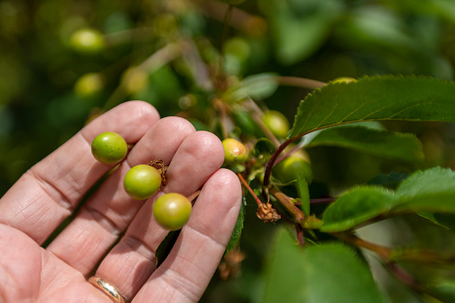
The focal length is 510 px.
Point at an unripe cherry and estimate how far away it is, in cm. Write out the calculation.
Pixel: (172, 211)
Edge pixels: (154, 215), (191, 206)
Apparent size = √((191 - 154)² + (215 - 206)²) = 38 px
True size ≈ 1.4 cm
Depth = focal length × true size / apparent size = 510 × 1.4 / 38 = 18.8 cm
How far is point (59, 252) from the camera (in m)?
0.23
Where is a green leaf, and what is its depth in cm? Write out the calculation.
Pixel: (372, 142)
Edge pixels: (317, 134), (422, 149)
Apparent size = √((422 - 317)² + (149 - 134)²) = 106 px
True size ≈ 4.2 cm
Depth = focal length × true size / apparent size = 510 × 4.2 / 106 = 20.2 cm
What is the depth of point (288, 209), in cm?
18.8
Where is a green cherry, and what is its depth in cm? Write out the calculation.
Pixel: (142, 181)
Edge pixels: (125, 189), (159, 172)
Apparent size = √((159 - 125)² + (189 - 172)²) = 38 px
True size ≈ 1.4 cm
Depth = focal length × true size / apparent size = 510 × 1.4 / 38 = 18.8 cm
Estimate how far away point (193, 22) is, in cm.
29.8
